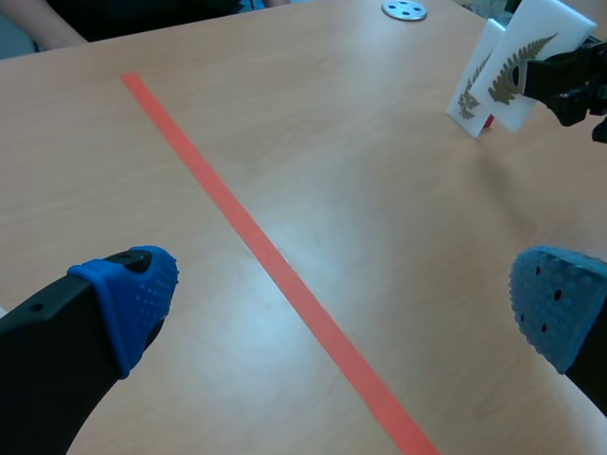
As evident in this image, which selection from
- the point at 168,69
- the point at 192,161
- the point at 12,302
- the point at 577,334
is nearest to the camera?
the point at 577,334

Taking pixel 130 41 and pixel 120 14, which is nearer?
pixel 130 41

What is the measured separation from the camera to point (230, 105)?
469 millimetres

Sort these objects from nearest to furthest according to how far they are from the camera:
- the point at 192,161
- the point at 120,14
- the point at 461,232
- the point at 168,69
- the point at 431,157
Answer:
the point at 461,232 < the point at 192,161 < the point at 431,157 < the point at 168,69 < the point at 120,14

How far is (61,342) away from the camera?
7.4cm

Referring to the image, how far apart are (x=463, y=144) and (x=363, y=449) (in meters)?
0.334

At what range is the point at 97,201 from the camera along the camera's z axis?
37.2cm

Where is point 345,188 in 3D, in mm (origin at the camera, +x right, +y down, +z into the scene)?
(40, -37, 405)

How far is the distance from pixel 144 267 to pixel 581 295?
95mm

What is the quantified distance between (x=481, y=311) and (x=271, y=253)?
0.577ft

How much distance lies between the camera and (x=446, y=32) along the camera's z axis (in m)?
0.613

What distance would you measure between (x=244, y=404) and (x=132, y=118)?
0.317m

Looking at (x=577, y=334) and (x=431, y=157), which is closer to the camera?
(x=577, y=334)

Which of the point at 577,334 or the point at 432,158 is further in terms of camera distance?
the point at 432,158

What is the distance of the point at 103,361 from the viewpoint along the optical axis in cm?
8.6

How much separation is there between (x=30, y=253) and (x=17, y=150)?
129 millimetres

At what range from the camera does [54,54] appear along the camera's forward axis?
0.505 meters

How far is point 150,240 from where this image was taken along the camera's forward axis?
13.78 inches

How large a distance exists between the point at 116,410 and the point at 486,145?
430mm

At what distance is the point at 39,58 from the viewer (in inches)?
19.59

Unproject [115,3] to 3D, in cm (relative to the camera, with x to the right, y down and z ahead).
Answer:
(-31.7, -37.8, 72.7)

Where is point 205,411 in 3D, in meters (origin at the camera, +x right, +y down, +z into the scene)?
(-0.063, 0.120, 0.270)

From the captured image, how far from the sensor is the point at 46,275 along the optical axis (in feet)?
1.059
